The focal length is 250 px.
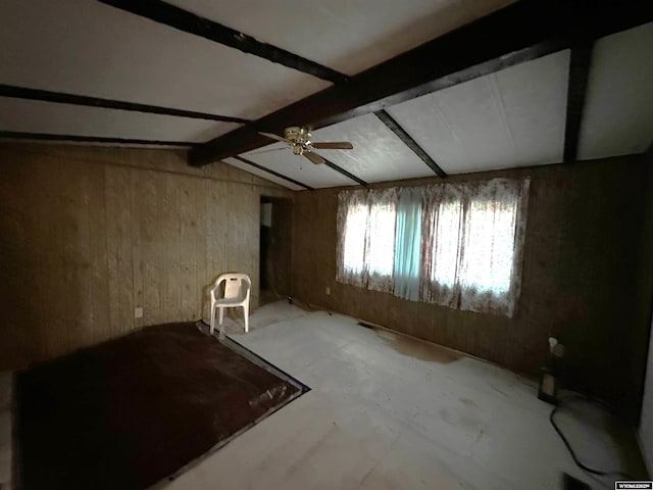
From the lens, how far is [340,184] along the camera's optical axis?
13.5 feet

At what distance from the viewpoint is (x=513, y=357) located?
2.67 meters

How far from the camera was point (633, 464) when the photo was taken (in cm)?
161

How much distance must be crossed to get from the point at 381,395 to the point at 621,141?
2.78 m

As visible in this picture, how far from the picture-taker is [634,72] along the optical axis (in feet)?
4.18

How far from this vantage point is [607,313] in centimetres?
219

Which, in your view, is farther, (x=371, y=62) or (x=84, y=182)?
(x=84, y=182)

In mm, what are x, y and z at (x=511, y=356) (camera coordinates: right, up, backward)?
(1980, -1195, -2684)

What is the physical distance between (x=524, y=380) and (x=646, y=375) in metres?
0.96

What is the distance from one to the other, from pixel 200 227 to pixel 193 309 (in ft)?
4.10

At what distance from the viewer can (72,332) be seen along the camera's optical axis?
284 centimetres

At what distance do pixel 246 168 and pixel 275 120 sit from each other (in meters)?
2.14

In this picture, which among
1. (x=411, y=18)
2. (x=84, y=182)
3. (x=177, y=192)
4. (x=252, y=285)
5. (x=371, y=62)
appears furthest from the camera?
(x=252, y=285)

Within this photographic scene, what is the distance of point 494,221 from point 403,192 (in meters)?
1.13

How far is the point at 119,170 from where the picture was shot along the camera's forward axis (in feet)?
10.1

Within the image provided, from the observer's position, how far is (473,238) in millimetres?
2834

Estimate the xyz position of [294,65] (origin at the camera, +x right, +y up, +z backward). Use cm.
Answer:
(-19, 105, -147)

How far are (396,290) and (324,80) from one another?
273cm

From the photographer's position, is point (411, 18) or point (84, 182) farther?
point (84, 182)

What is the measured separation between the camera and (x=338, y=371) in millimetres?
2609

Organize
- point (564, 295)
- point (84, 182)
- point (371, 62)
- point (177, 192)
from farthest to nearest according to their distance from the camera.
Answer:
point (177, 192)
point (84, 182)
point (564, 295)
point (371, 62)

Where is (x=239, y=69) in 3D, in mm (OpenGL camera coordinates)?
(-530, 1063, -1524)

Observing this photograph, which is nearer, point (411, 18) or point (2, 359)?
point (411, 18)
